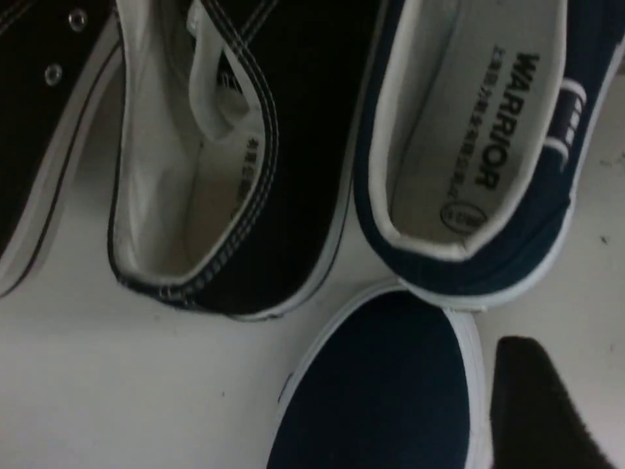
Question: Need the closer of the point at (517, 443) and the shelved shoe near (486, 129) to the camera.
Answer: point at (517, 443)

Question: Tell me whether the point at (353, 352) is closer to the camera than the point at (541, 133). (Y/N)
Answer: N.

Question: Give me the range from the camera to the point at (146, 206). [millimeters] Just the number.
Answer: 211

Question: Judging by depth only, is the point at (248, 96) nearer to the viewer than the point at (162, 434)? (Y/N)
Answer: Y.

